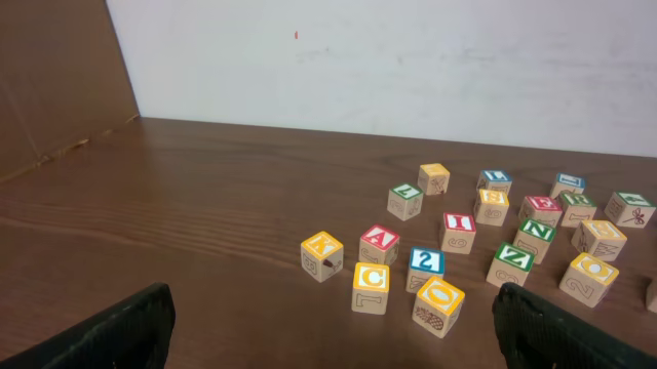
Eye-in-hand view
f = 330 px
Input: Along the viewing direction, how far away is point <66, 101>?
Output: 549 millimetres
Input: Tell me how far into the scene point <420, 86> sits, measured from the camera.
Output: 562 millimetres
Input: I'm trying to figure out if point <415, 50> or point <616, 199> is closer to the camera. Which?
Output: point <616, 199>
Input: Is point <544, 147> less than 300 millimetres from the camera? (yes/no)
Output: no
